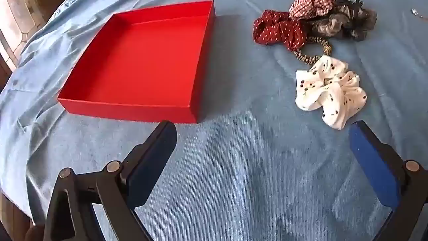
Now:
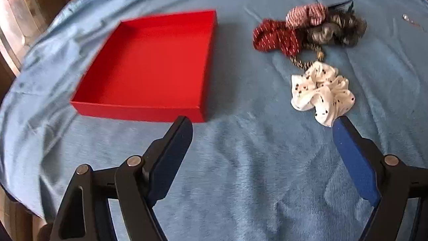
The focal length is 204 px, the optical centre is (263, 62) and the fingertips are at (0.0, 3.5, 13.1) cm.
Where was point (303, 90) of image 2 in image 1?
[309, 87]
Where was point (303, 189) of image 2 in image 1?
[309, 202]
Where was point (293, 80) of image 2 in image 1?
[297, 75]
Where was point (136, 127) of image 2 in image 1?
[124, 127]
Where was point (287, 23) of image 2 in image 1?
[290, 14]
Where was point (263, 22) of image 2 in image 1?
[265, 13]
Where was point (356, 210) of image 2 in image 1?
[368, 224]
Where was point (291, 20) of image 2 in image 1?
[295, 10]
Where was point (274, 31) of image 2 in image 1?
[277, 23]
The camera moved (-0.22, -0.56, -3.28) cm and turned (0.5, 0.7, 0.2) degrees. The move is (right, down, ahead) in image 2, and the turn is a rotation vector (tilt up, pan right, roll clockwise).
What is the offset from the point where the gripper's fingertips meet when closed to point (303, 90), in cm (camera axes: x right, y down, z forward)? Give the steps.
Match in image 1: (309, 87)
Lens distortion: small
With the camera's turn undone = (309, 87) rotated by (-0.5, -0.7, -0.2) degrees = (307, 89)
Parallax in x = 307 - 303 = 4 px, too small to triangulate
Estimated depth ~ 25.1 cm
Right of the camera = (x - centre x) * depth / focal length = (303 - 263) * 25.1 / 204 = 4.9 cm
Down from the camera = (y - centre y) * depth / focal length = (90 - 62) * 25.1 / 204 = 3.4 cm
Offset = (right, down, depth) - fingertips = (4.9, 3.4, 25.1) - (0.0, 3.5, 13.1) = (4.9, -0.1, 12.0) cm
If I closed now, would that point be between the fingertips? no
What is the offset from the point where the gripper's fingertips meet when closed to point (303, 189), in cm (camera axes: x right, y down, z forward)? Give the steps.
Match in image 1: (309, 202)
Lens distortion: too large to triangulate
Estimated depth ~ 18.3 cm
Right of the camera ~ 4.3 cm
Down from the camera ~ 13.3 cm
Offset = (right, down, depth) - fingertips = (4.3, 13.3, 18.3) - (0.0, 3.5, 13.1) = (4.3, 9.8, 5.2) cm
If I closed now, would that point be between the fingertips? no
